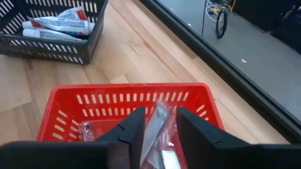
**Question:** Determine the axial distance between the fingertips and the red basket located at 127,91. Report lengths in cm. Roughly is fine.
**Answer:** 4 centimetres

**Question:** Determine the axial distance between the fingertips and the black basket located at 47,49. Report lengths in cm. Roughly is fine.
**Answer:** 10 centimetres

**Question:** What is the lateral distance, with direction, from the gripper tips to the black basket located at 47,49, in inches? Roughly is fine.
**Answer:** left: 5 inches

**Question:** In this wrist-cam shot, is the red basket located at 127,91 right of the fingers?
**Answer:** no

